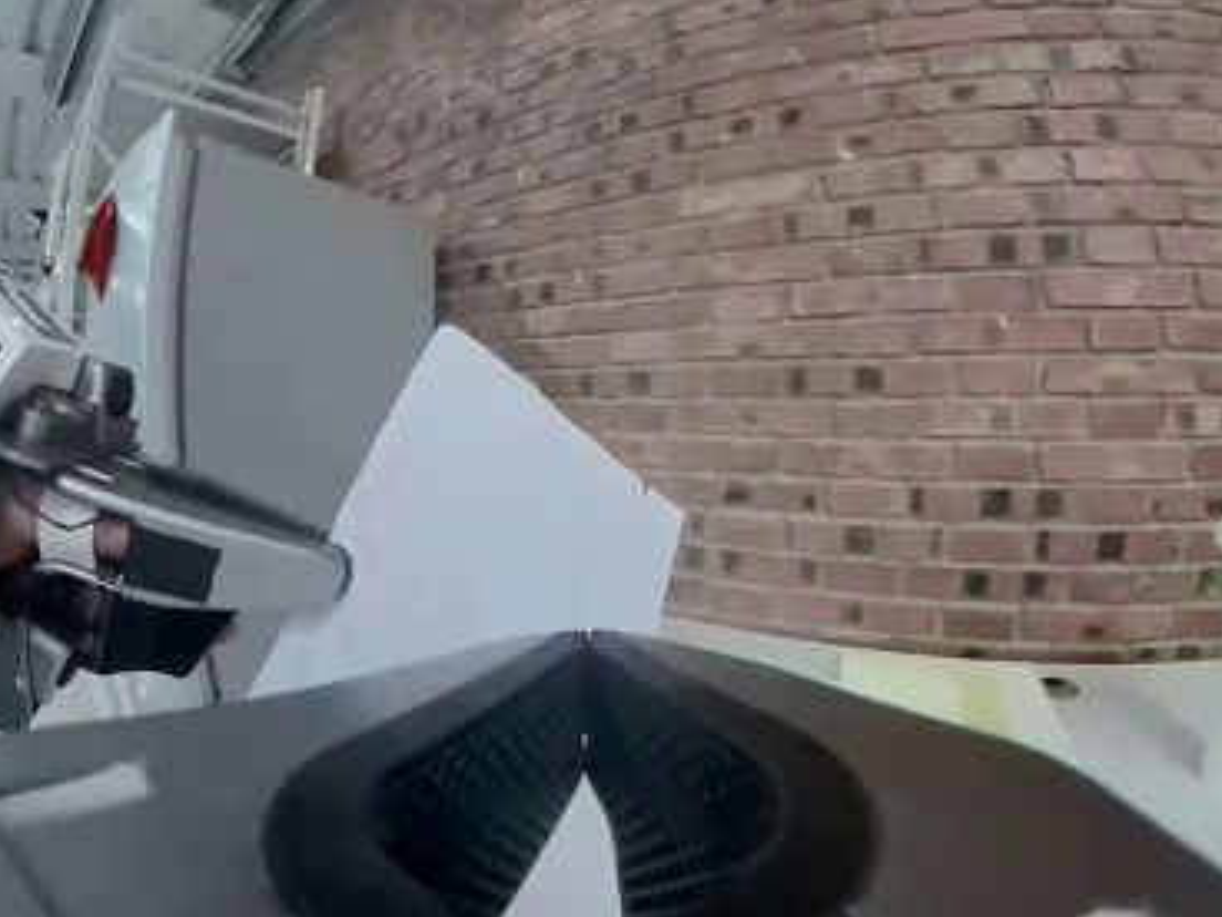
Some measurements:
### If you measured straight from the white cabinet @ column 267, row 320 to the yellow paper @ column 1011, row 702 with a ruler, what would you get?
The vector from the white cabinet @ column 267, row 320 to the yellow paper @ column 1011, row 702 has a length of 41.7 inches.

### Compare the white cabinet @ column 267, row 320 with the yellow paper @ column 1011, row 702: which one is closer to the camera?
Checking the white cabinet @ column 267, row 320 against the yellow paper @ column 1011, row 702, the one with less depth is the yellow paper.

